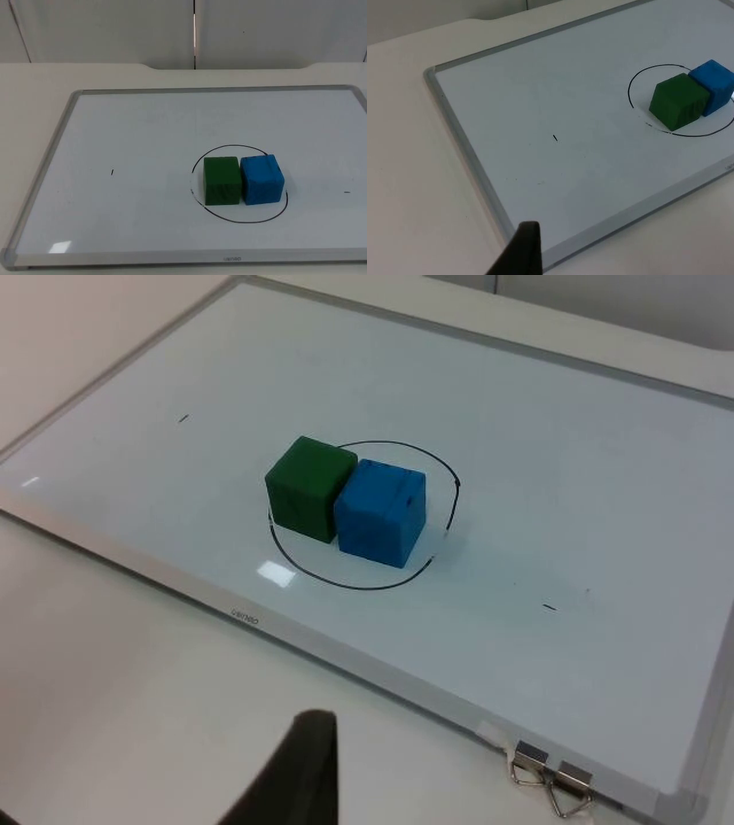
### How far are point (535, 76) and the green cube at (678, 101) from each other? (in cm) Just the number.
23.0

### How far are point (698, 81) and point (517, 202) from each other? (in cm) Just the number.
29.0

### How far are point (588, 34) and point (623, 149) from each other? (in cm) Just the number.
27.3

### How far are point (434, 143) and point (671, 170) from each other? (in cm) Just the number.
31.8

### Which is at a greater distance from the camera, point (671, 170) or point (588, 34)?
point (588, 34)

